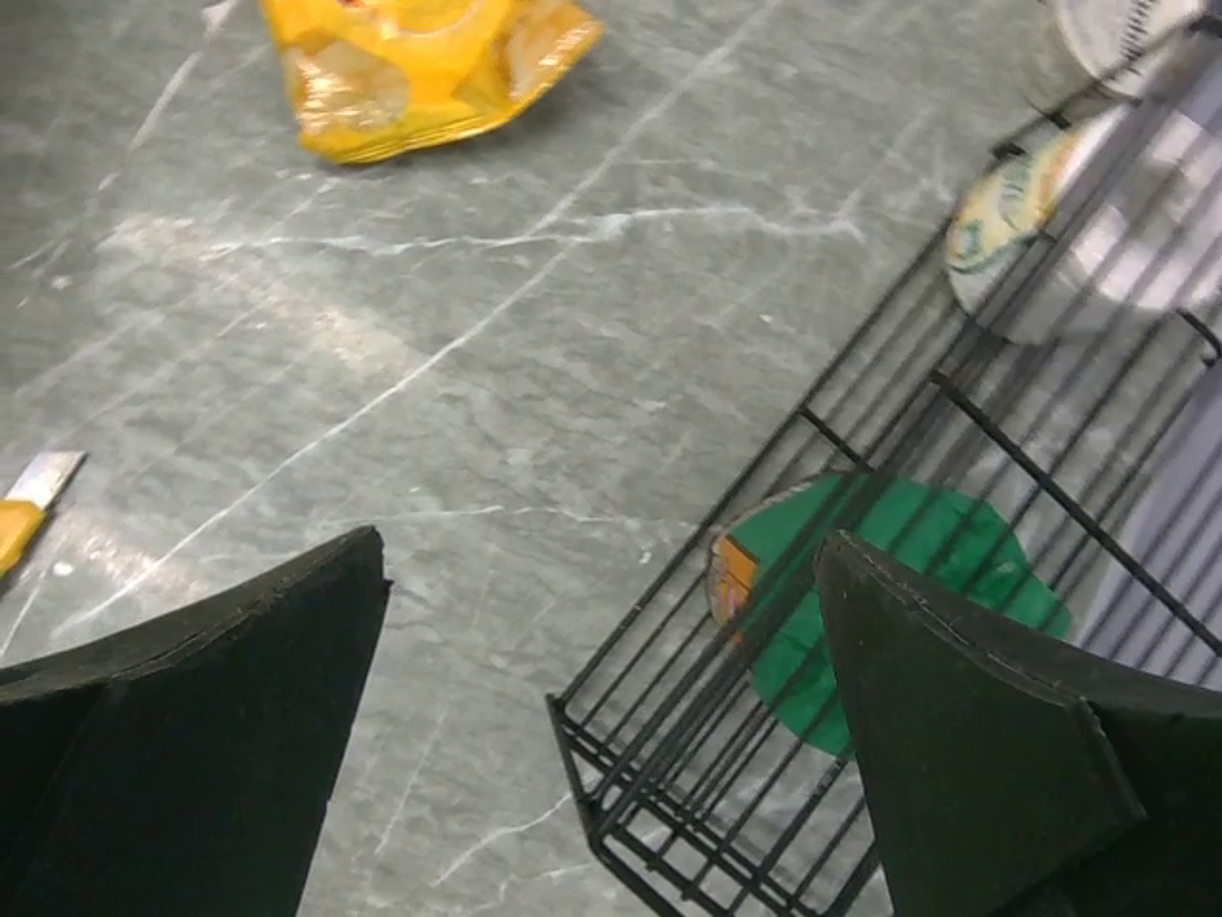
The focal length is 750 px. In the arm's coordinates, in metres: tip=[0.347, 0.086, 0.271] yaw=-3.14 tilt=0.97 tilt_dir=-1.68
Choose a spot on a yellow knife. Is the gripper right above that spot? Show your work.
Yellow knife: pixel (29, 497)
Where the gripper would land: (542, 528)
Error right in the image ≈ -0.250 m
Error up in the image ≈ 0.014 m
Image right, in the arm's axes = (cos(yaw), sin(yaw)) = (cos(-3.14), sin(-3.14)) = (-1.000, -0.002)
Image up, in the arm's axes = (-sin(yaw), cos(yaw)) = (0.002, -1.000)
Move = error right * image right + error up * image up = -0.250 * (-1.000, -0.002) + 0.014 * (0.002, -1.000) = (0.250, -0.013) m
New position = tip + move = (0.347, 0.086) + (0.250, -0.013) = (0.597, 0.073) m
Distance to move = sqrt(0.250^2 + (-0.013)^2) = 0.250 m
Lined up (within 0.02 m)? 0.250 >= 0.02, so no
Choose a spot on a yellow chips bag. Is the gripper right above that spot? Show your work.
Yellow chips bag: pixel (421, 67)
Where the gripper would land: (542, 528)
Error right in the image ≈ -0.067 m
Error up in the image ≈ 0.236 m
Image right, in the arm's axes = (cos(yaw), sin(yaw)) = (cos(-3.14), sin(-3.14)) = (-1.000, -0.002)
Image up, in the arm's axes = (-sin(yaw), cos(yaw)) = (0.002, -1.000)
Move = error right * image right + error up * image up = -0.067 * (-1.000, -0.002) + 0.236 * (0.002, -1.000) = (0.067, -0.236) m
New position = tip + move = (0.347, 0.086) + (0.067, -0.236) = (0.414, -0.150) m
Distance to move = sqrt(0.067^2 + (-0.236)^2) = 0.245 m
Lined up (within 0.02 m)? 0.245 >= 0.02, so no
